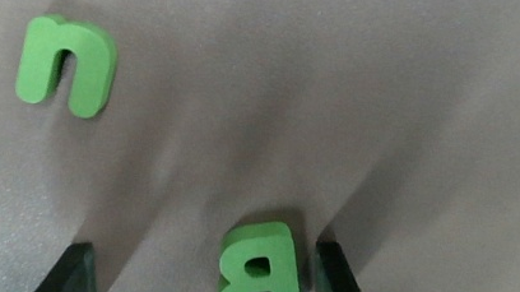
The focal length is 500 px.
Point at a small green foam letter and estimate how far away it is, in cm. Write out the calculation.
Position in the image: (52, 35)
Edges: (21, 53), (113, 77)
Size in the image = √((113 − 21)² + (77 − 53)²) = 95 px
True size ≈ 2.4 cm
Distance from the camera = focal length × true size / size in the image = 500 × 2.4 / 95 = 12.6 cm
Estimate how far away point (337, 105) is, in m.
0.139
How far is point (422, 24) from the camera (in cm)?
13.4
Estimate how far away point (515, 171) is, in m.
0.144
